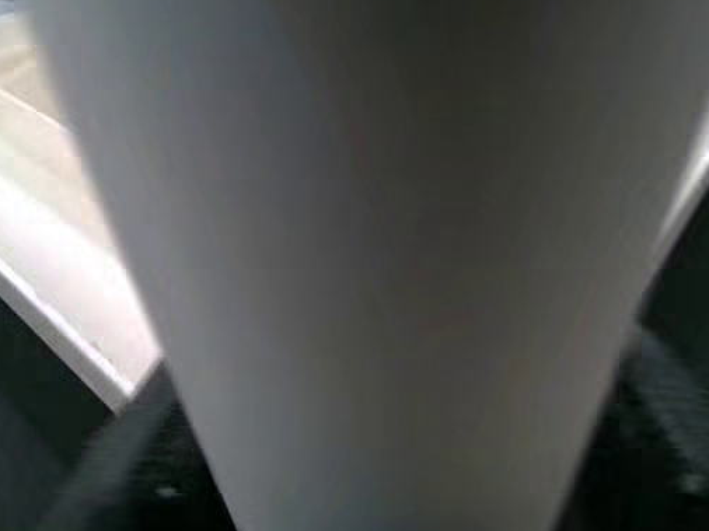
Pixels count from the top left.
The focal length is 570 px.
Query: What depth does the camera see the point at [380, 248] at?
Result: Estimated at 44 mm.
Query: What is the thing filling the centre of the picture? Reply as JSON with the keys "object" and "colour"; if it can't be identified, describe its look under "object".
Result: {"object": "unidentified smooth, blurry surface that tapers toward the bottom", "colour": "grey"}
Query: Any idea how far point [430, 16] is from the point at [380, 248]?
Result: Around 17 mm.
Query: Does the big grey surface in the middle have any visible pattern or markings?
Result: No, it looks plain and smooth, with only soft shading.
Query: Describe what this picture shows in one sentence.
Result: A blurry, smooth grey surface that narrows toward the bottom fills most of the view, with dark shapes in the lower corners and a bright, pale area at the upper left.
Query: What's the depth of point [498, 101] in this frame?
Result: Looks like 38 mm.
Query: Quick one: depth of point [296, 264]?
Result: It's 46 mm away.
